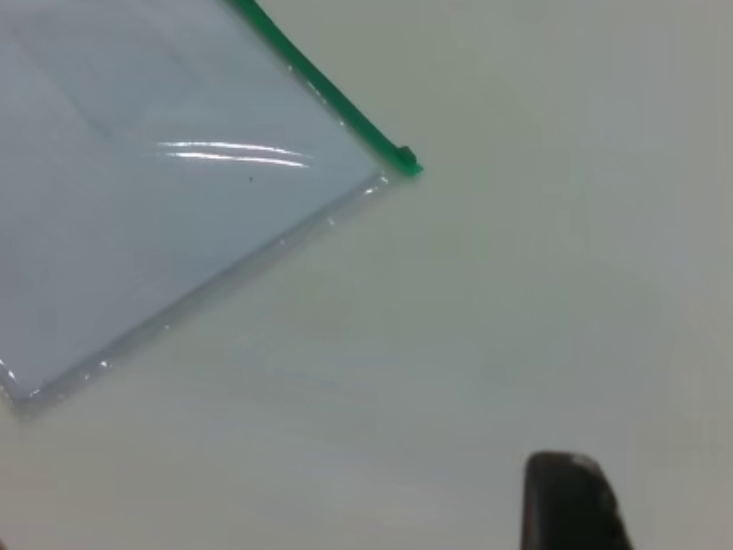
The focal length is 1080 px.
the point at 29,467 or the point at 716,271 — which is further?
the point at 716,271

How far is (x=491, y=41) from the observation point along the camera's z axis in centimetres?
57.3

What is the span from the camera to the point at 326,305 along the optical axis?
0.483 meters

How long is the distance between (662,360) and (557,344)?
4.7 cm

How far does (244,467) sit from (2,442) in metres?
0.098

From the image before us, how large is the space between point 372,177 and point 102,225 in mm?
130

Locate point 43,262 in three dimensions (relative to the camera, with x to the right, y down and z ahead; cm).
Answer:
(-14.4, -0.6, 47.8)

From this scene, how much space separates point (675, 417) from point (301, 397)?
16.1 cm

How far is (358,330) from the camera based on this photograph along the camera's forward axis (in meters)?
0.479

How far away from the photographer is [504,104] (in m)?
0.553

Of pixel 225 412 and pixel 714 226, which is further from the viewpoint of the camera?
pixel 714 226

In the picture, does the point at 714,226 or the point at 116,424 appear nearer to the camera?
the point at 116,424

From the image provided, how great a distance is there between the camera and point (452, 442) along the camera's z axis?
1.501ft

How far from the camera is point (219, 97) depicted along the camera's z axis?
1.758ft

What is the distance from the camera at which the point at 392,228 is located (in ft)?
1.666

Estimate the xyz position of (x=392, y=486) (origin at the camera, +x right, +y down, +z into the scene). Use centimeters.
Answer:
(1.0, 8.6, 44.5)

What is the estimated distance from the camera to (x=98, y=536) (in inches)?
16.60

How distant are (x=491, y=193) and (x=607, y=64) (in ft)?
0.359

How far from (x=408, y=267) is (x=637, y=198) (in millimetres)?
123

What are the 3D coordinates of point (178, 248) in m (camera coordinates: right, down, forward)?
(-0.085, -0.012, 0.490)

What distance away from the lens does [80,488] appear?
43.0 cm
